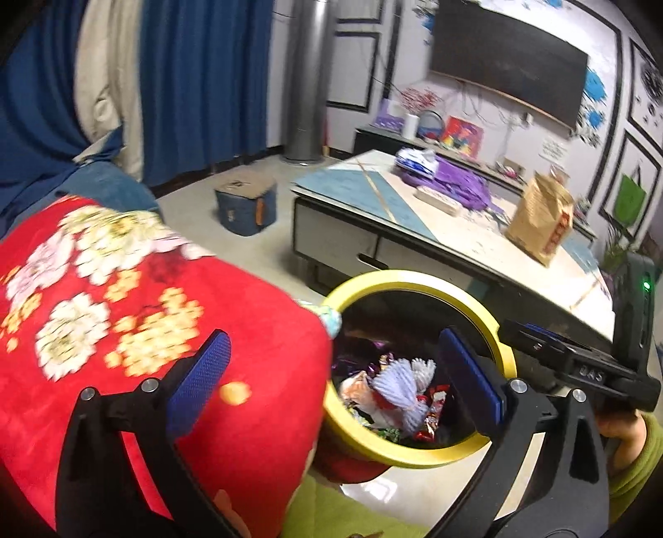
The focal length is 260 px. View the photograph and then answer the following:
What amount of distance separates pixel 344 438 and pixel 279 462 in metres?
0.086

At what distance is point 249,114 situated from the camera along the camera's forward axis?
1.749 metres

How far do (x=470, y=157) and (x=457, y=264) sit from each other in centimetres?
145.5

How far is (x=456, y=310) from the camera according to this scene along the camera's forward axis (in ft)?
1.155

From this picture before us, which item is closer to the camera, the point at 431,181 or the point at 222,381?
the point at 222,381

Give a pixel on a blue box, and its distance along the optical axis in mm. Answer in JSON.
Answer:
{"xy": [244, 203], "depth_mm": 1153}

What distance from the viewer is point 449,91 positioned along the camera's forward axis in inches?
59.27

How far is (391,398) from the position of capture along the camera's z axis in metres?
0.335

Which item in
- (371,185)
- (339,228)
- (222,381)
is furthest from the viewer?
(371,185)

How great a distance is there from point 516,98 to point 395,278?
76.23 inches

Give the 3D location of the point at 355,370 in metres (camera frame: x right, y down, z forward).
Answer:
(0.047, 0.210, 0.470)

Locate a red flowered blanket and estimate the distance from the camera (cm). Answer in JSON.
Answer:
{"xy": [124, 311], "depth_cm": 18.6}

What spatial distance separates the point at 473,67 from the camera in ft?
4.093

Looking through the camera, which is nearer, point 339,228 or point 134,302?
point 134,302

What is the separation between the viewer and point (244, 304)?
0.206m

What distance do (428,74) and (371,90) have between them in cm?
54.9

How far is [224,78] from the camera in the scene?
1.408 m

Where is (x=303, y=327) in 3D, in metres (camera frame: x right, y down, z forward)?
(-0.023, 0.054, 0.207)

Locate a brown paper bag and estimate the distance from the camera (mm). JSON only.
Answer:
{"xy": [538, 219], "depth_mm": 565}

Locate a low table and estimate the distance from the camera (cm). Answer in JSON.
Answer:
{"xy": [456, 232], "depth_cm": 67.2}

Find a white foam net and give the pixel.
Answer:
(400, 383)

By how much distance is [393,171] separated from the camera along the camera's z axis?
3.284 feet
